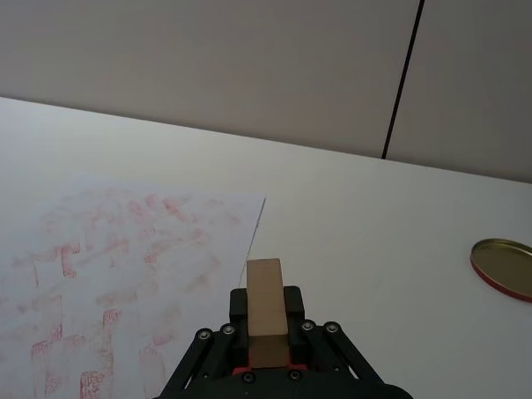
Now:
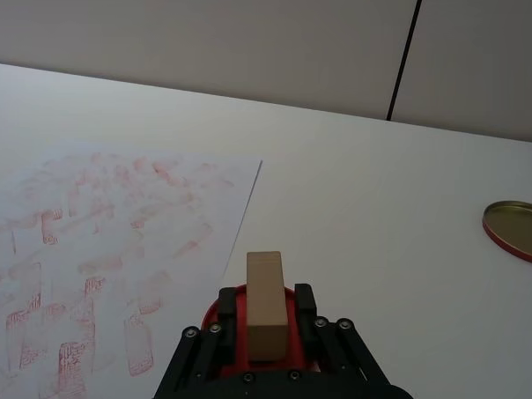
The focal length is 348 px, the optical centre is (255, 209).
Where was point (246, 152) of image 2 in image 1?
[250, 189]
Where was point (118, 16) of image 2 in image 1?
[133, 60]
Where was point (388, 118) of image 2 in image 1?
[384, 156]
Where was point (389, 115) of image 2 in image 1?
[384, 154]
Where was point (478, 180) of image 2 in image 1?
[467, 217]
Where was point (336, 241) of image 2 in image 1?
[335, 276]
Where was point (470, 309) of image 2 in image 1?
[459, 342]
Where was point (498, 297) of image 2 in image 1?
[484, 331]
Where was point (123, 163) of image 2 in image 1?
[136, 199]
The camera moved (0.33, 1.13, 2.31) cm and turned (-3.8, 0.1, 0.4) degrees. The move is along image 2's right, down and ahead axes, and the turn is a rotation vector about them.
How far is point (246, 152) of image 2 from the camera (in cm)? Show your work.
Match in image 1: (250, 189)
Lens distortion: small
Corrected for the turn = (250, 189) rotated by (3.8, -0.1, -0.4) degrees = (249, 166)
Shift in y = 166 - 152 = 14 px
Pixels from centre = 166 - 209 = -43 px
Depth = (focal length * move down - pixels from centre * move ahead) / shift = (348 * 1.13 - (-43) * 2.31) / 14 = (393.24 - (-99.33)) / 14 = 492.57 / 14 = 35.2 cm
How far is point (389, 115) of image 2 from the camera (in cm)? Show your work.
Match in image 1: (384, 154)
Lens distortion: small
Corrected for the turn = (384, 154) rotated by (3.8, -0.1, -0.4) degrees = (384, 129)
Shift in y = 129 - 115 = 14 px
Pixels from centre = 129 - 209 = -80 px
Depth = (focal length * move down - pixels from centre * move ahead) / shift = (348 * 1.13 - (-80) * 2.31) / 14 = (393.24 - (-184.8)) / 14 = 578.04 / 14 = 41.3 cm
